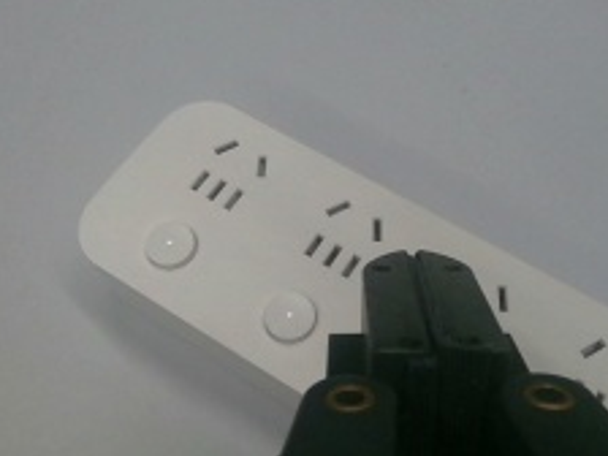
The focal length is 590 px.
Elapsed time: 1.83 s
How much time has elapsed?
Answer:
1.83 s
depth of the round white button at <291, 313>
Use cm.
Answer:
16.3
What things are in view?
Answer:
A white power strip on a plain pale surface, with a dark gripper in front of it.
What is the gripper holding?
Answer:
The gripper's jaws are closed together and don't appear to be holding anything.
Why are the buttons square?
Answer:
They're not; they're round.
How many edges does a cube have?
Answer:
A cube has 12 edges.
